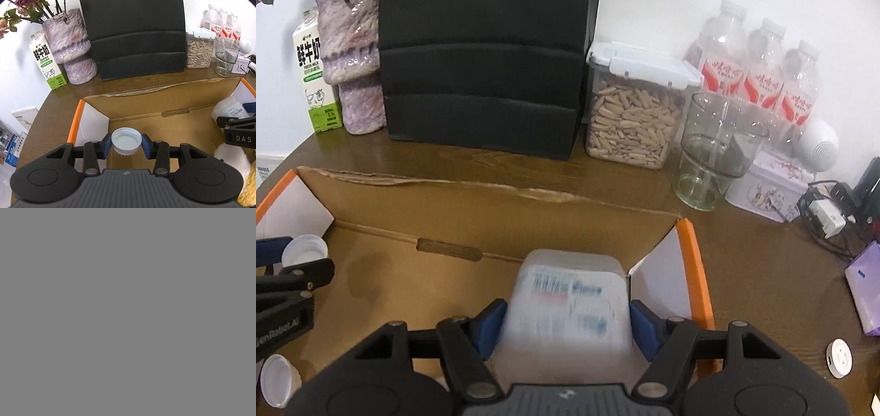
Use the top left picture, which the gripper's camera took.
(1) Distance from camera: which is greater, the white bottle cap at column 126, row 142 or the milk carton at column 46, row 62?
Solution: the milk carton
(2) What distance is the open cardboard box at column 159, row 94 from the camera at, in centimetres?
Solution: 19.3 centimetres
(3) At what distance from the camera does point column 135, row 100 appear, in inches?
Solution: 7.9 inches
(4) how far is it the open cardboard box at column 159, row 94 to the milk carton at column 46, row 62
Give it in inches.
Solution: 14.9 inches
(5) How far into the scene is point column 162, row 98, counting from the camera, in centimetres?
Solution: 20.0 centimetres
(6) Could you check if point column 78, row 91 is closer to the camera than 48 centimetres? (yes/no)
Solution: yes
